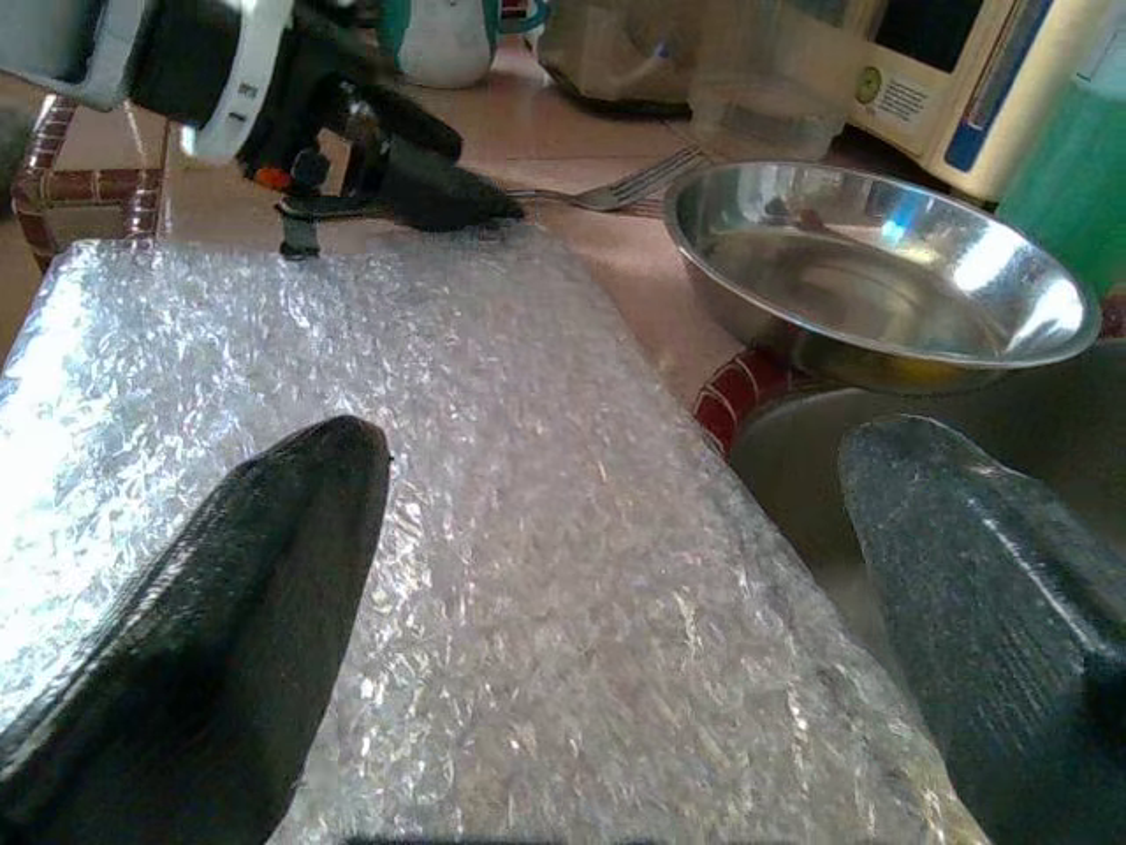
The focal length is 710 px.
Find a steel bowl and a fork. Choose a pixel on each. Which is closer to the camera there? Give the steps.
Steel bowl: at (885, 286), depth ≈ 30.4 cm
Fork: at (611, 198), depth ≈ 34.6 cm
Compare the depths: 30.4 < 34.6
Closer: steel bowl
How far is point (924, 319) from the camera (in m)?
0.29
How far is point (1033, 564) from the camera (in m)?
0.06
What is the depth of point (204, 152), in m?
0.23
